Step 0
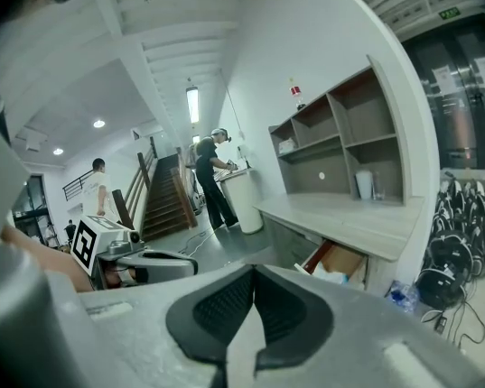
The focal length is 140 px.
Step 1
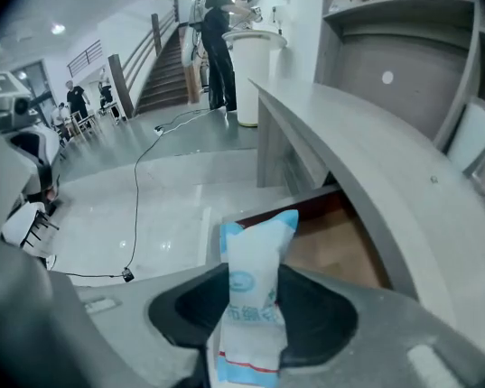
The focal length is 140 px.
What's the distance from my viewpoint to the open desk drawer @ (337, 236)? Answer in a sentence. The camera is 0.5 ft from the open desk drawer @ (337, 236).
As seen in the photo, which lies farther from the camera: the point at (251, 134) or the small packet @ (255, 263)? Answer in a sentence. I'd go with the point at (251, 134).
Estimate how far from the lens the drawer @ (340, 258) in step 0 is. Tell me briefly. Maybe 1.4 ft.
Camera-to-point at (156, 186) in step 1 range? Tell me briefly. About 3.6 ft.
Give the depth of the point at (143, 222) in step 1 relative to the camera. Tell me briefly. Looks like 3.1 ft.
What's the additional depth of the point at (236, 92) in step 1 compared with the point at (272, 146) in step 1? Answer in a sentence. The gap is 0.8 ft.
